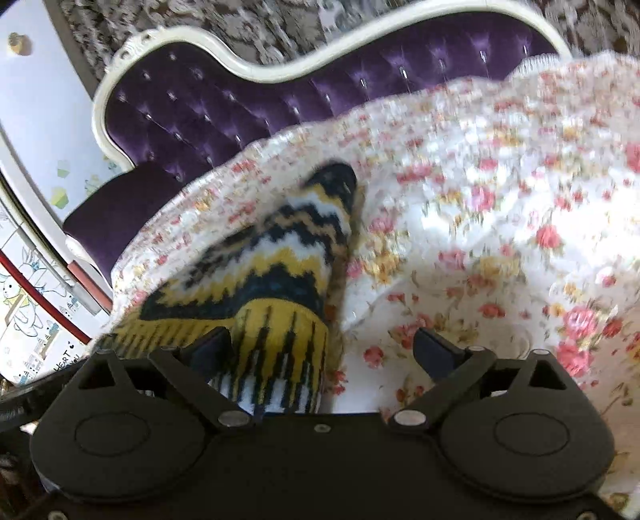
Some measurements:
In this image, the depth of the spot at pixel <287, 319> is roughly 5.6 in.
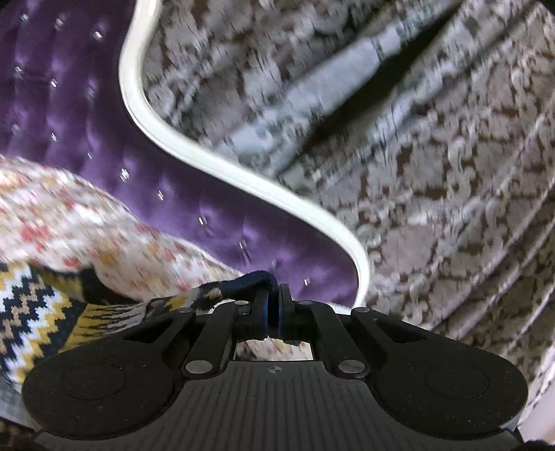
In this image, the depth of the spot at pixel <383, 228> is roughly 25.0 in.
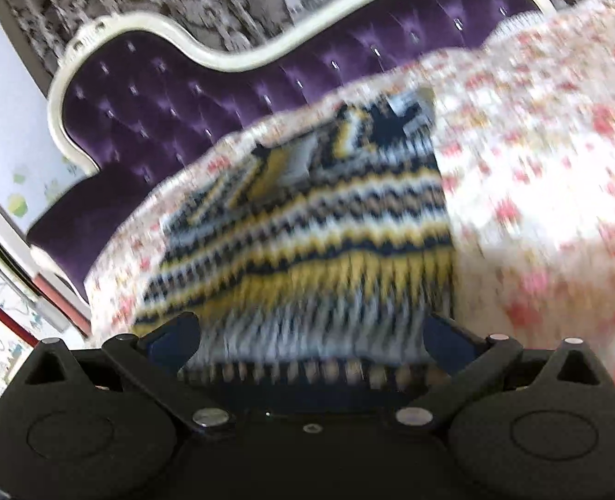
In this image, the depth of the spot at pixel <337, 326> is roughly 8.7 in.
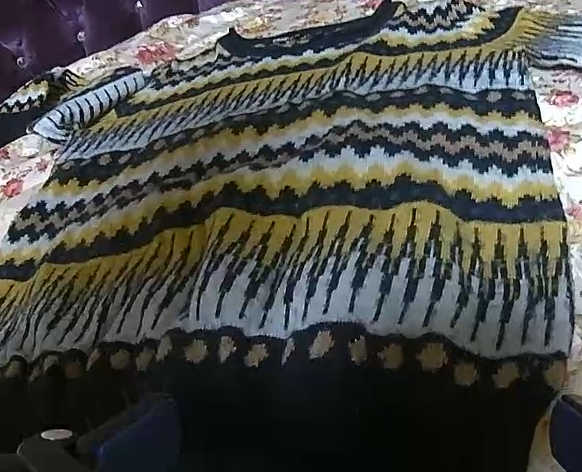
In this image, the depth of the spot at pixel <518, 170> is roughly 11.8 in.
